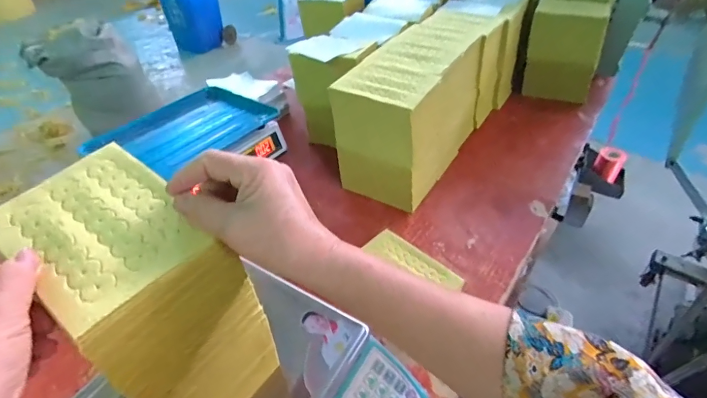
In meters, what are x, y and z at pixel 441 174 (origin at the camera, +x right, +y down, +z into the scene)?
(0.179, -0.050, 0.790)

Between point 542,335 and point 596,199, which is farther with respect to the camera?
point 596,199

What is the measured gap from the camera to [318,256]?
26.8cm

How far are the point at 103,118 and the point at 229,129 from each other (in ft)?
6.095

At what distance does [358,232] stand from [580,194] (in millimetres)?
1538

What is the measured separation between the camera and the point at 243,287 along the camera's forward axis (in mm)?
335

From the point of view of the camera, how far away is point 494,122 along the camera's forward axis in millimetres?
941

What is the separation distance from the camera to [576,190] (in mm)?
1828

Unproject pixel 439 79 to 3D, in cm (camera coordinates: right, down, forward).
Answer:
(14.4, -20.0, 65.2)

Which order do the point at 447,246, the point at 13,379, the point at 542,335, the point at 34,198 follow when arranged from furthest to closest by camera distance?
the point at 447,246, the point at 34,198, the point at 542,335, the point at 13,379

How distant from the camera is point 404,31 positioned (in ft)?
2.735

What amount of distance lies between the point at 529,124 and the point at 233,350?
0.825 metres

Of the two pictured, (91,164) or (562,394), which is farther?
(91,164)

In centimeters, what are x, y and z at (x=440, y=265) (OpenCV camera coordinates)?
(13.6, 10.5, 60.7)

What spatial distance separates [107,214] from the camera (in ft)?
0.985

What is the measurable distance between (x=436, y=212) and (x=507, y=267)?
16.1 centimetres

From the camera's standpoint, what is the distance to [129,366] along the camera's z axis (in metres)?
0.267

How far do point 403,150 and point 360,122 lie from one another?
0.091 m

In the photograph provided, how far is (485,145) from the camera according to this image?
0.893 metres

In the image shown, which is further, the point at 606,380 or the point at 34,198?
the point at 34,198

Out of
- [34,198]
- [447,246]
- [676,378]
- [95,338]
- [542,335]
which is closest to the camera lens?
[95,338]

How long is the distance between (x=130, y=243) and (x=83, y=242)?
3.4 centimetres

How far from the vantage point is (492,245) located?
2.195 feet
